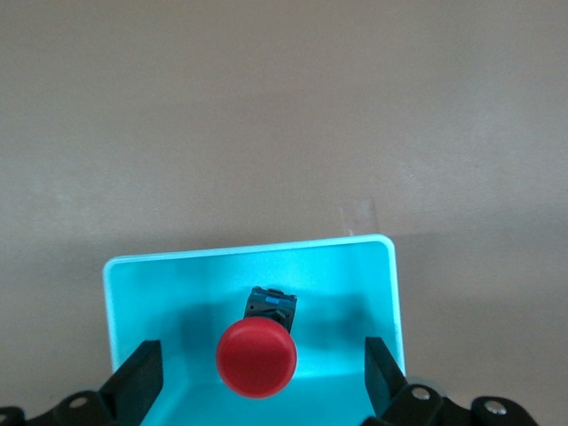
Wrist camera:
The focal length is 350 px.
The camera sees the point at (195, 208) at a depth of 0.24 metres.
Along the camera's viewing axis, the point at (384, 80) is 0.24 metres out.
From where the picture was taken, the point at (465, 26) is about 0.23 metres away.
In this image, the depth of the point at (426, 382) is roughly 0.24 metres.
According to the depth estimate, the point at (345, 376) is 0.24 metres from the camera.
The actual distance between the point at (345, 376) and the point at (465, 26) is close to 0.25 metres.
